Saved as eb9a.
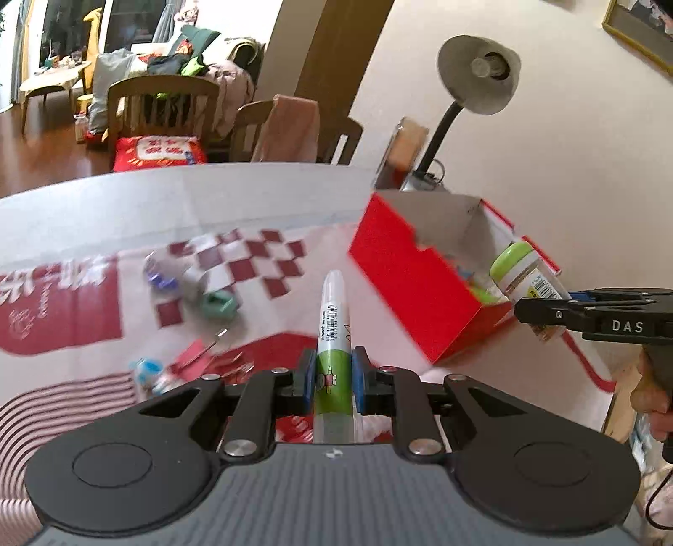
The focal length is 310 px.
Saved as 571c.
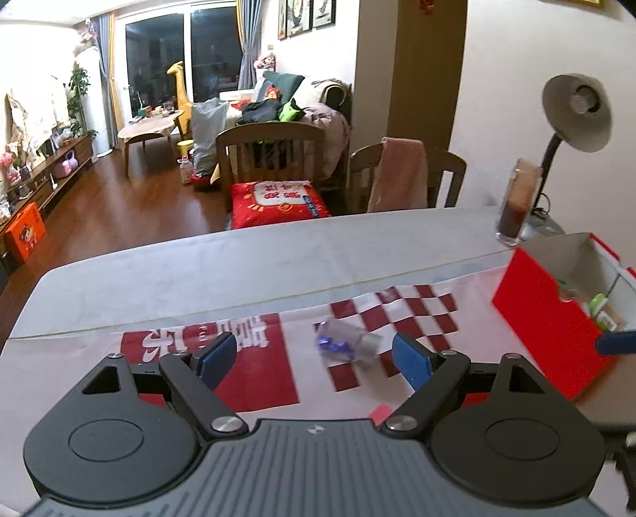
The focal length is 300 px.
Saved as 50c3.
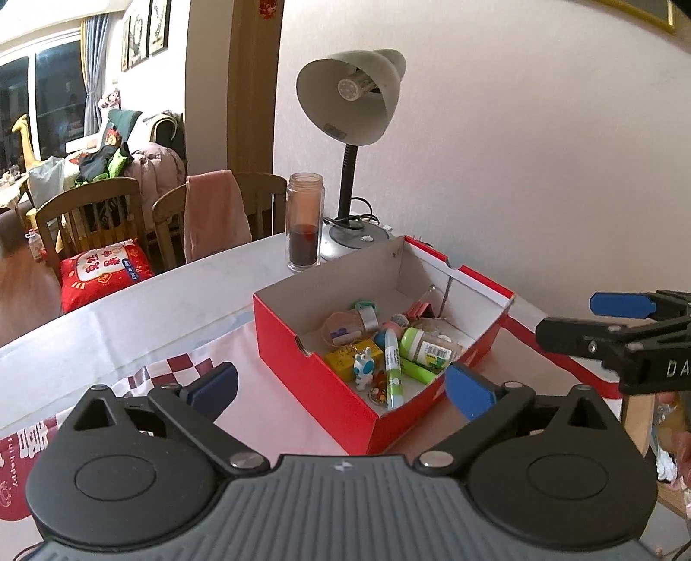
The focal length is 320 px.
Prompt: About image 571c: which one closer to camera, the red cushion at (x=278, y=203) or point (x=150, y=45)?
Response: the red cushion at (x=278, y=203)

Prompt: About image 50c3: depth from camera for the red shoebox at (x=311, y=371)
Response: about 0.309 m

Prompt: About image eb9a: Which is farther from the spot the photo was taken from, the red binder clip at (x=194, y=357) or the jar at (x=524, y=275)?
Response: the red binder clip

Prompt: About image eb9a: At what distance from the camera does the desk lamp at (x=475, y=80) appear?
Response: about 0.408 m

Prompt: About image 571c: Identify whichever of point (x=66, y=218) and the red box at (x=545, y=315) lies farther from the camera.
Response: point (x=66, y=218)

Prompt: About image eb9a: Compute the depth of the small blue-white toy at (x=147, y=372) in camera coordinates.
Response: about 0.226 m

